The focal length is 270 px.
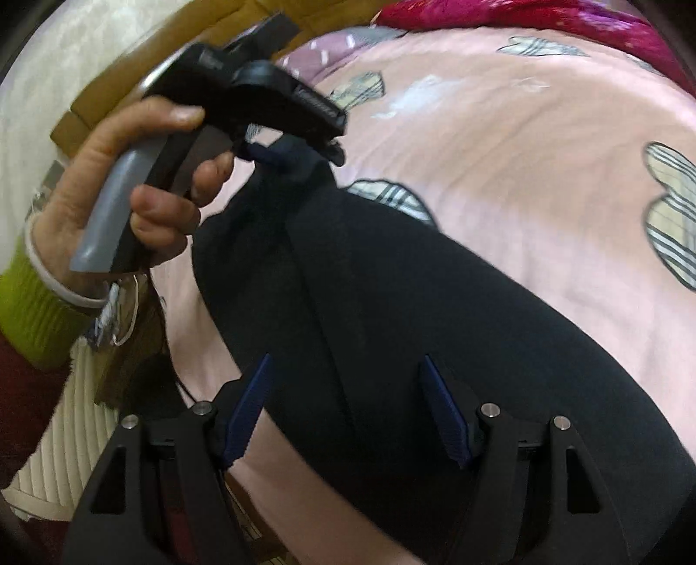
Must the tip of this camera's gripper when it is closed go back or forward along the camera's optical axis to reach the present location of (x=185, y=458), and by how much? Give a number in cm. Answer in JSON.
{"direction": "back", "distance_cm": 8.0}

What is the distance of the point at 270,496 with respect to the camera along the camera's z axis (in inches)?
5.73

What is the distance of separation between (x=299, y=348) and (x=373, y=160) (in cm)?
21.4

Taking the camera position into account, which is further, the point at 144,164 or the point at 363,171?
the point at 363,171

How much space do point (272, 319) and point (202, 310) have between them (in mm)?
144

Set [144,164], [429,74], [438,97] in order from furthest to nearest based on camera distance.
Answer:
[429,74], [438,97], [144,164]

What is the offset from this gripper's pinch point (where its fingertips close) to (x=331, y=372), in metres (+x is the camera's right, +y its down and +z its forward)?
(-0.010, 0.019, 0.034)

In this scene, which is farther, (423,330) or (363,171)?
(363,171)

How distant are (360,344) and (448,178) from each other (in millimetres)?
161

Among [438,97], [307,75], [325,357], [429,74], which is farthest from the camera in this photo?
[307,75]

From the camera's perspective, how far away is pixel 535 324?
0.391ft

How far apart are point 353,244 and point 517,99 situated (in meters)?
0.285

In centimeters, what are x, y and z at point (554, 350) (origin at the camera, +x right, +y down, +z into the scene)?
(11.2, 3.5, 10.8)

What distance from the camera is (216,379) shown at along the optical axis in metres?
0.226

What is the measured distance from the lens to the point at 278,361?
0.187m

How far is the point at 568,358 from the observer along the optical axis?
0.334 ft

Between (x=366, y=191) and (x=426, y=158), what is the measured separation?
0.226 ft

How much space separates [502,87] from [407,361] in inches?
14.56

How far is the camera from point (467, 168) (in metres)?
0.204

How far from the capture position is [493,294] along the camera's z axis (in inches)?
5.41

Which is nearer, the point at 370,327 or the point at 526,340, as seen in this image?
the point at 526,340

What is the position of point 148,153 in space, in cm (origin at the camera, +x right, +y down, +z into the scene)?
(-11.6, -7.8, 11.1)

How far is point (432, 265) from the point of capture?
0.162 m

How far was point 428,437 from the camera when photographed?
119 millimetres

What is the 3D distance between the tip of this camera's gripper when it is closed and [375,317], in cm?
4.2

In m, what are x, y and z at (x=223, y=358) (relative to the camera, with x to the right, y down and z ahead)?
(-0.118, 0.071, 0.233)

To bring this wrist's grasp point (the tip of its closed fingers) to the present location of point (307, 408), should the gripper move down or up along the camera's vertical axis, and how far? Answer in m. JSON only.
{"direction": "down", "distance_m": 0.044}
